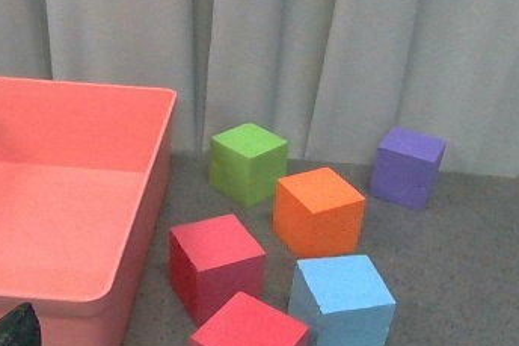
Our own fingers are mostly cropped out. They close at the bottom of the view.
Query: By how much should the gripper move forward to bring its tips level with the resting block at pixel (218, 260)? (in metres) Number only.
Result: 0.313
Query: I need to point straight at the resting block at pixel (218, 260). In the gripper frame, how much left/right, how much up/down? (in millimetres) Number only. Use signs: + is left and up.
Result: (18, -195)
